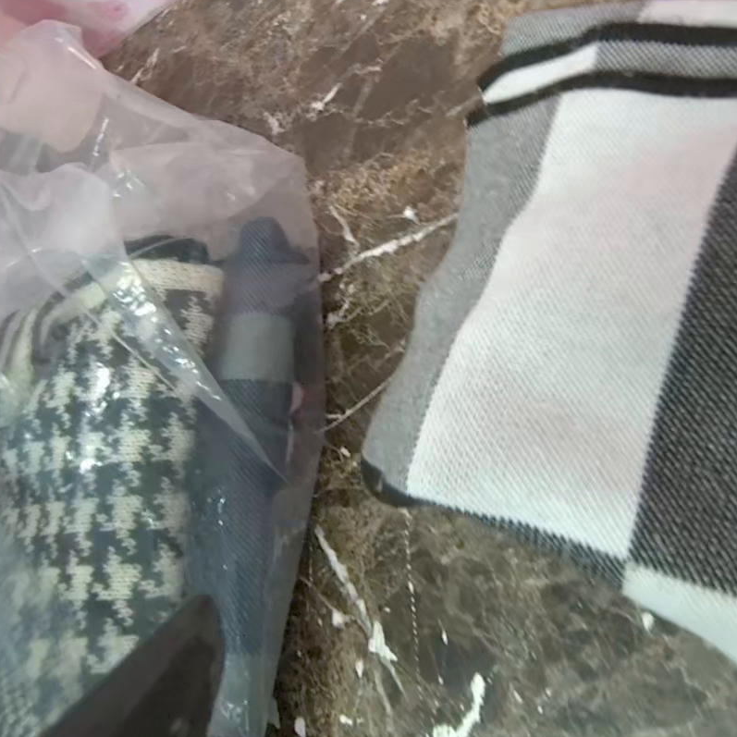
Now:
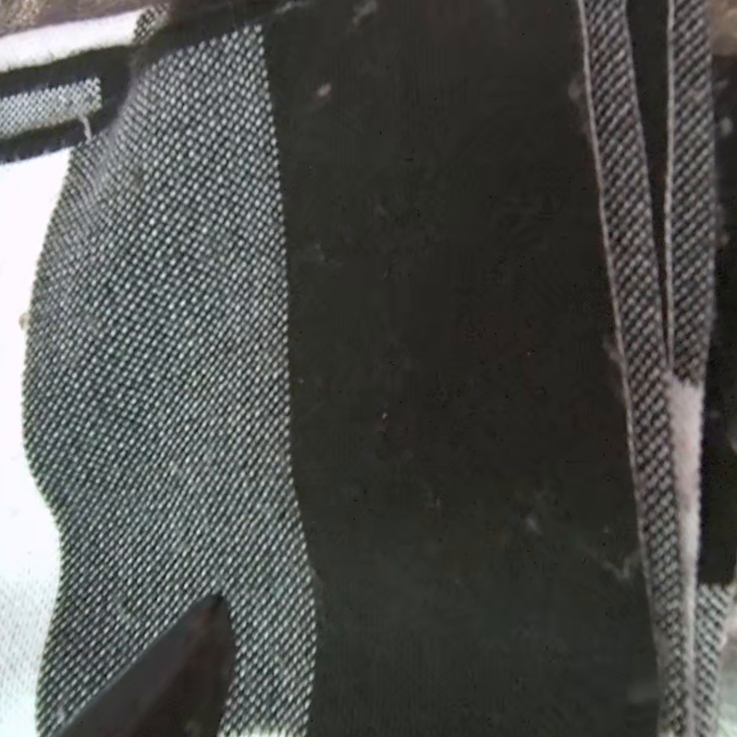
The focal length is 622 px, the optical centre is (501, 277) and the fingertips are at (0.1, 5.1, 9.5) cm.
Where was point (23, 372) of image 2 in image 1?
[699, 254]
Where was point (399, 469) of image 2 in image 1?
out of view
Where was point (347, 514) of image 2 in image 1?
out of view
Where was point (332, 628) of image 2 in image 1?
out of view
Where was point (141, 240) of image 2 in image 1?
out of view
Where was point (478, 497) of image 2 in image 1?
out of view
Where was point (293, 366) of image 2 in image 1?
out of view
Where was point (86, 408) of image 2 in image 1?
out of view
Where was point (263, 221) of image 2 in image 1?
out of view
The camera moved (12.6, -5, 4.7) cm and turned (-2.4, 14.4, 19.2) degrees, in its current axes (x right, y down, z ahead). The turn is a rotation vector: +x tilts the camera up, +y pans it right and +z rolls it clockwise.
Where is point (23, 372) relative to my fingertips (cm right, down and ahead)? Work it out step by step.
Match in image 1: (699, 254)
Lens distortion: small
With the camera's turn undone = (699, 254) rotated by (2.4, -14.4, -19.2) degrees = (518, 194)
Disparity in x = 518 - 23 = 495 px
Pixels from centre = 518 - 501 = 17 px
Depth = (focal length * move right - pixels from centre * move ahead) / disparity = (622 * 12.6 - 17 * 4.7) / 495 = (7837.2 - 79.9) / 495 = 7757.3 / 495 = 15.7 cm
Right of the camera ≈ -12.1 cm
Down from the camera ≈ 2.2 cm
From the fingertips = (right, down, depth) - fingertips = (-12.1, 2.2, 15.7) - (0.1, 5.1, 9.5) = (-12.2, -2.9, 6.2) cm
If I closed now, would that point be between the fingertips? no
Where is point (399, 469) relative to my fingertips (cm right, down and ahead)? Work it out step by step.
Match in image 1: out of view, so can't triangulate
Depth by eye ≈ 13.3 cm
Right of the camera ≈ -2.2 cm
Down from the camera ≈ 3.8 cm
From the fingertips = (right, down, depth) - fingertips = (-2.2, 3.8, 13.3) - (0.1, 5.1, 9.5) = (-2.3, -1.3, 3.8) cm
If I closed now, would that point be between the fingertips? no
